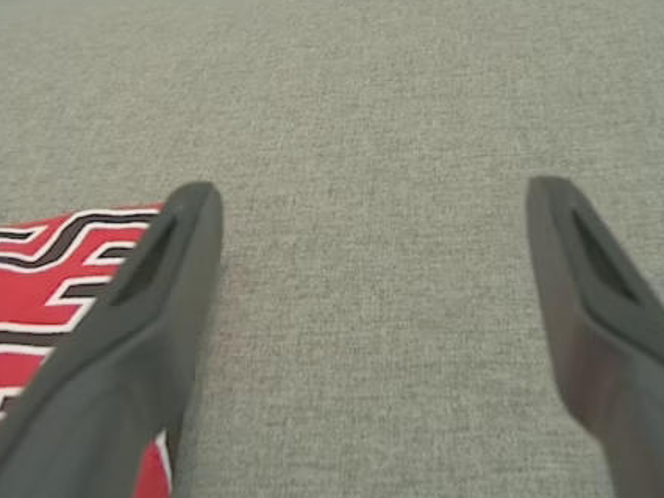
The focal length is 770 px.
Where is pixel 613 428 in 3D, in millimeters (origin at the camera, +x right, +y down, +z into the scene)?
(29, 18, 82)

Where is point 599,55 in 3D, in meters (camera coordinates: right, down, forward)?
(0.105, -0.075, 0.291)

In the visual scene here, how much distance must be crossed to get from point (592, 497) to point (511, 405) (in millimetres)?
28

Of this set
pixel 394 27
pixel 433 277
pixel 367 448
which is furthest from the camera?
pixel 394 27

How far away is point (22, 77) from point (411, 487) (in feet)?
0.943

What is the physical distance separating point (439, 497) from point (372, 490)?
1.6 centimetres

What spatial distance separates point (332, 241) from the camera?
0.804 ft

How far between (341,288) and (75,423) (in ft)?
0.528

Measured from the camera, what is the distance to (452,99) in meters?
0.286

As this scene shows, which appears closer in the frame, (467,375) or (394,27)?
(467,375)

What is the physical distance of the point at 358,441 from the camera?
19.9 centimetres

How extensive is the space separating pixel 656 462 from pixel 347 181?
196 mm

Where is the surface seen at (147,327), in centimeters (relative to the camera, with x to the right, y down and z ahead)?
(-1.9, 0.8, 8.3)

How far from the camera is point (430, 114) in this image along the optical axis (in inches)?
11.12

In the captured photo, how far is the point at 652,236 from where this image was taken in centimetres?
22.2

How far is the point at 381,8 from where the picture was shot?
14.05 inches

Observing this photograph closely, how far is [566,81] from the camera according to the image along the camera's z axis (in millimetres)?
282

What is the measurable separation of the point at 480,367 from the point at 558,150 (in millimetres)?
89

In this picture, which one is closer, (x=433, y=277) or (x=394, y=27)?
(x=433, y=277)

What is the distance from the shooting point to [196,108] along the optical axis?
1.035 ft

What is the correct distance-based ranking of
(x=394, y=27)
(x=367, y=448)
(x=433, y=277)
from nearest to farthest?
(x=367, y=448), (x=433, y=277), (x=394, y=27)

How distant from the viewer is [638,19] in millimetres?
306
